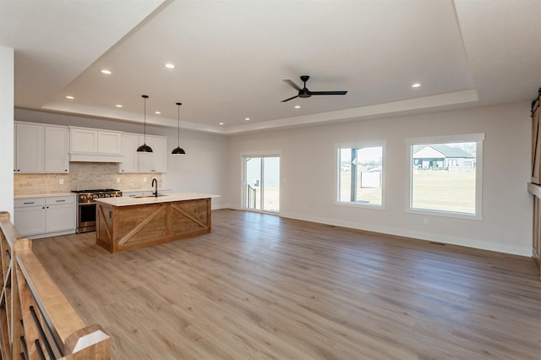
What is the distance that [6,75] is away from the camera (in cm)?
271

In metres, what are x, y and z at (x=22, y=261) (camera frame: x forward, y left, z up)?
(1.36, 1.24, -0.41)

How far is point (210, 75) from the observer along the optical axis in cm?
425

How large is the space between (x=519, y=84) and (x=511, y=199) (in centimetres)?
222

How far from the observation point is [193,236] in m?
5.97

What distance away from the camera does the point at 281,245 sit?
538cm

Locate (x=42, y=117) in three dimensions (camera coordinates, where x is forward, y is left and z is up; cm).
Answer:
(623, 519, 142)

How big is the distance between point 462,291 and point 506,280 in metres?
0.91

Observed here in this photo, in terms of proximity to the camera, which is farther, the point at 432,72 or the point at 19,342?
the point at 432,72

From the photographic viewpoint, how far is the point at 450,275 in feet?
12.8

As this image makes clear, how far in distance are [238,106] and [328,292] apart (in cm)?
443

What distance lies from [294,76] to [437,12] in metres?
2.07

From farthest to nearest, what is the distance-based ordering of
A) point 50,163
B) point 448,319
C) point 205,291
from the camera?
point 50,163
point 205,291
point 448,319

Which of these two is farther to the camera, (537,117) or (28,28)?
(537,117)

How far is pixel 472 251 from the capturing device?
513cm

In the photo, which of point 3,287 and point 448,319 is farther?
point 448,319

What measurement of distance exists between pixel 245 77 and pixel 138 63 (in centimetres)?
153

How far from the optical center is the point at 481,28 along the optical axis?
2389mm

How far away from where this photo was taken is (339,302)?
3.08 meters

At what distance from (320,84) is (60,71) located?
373 centimetres

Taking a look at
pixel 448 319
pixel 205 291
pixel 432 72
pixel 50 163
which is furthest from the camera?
pixel 50 163

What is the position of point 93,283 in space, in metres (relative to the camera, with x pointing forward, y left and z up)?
(3.51, 2.27, -1.33)

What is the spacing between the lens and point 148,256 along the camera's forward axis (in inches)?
183
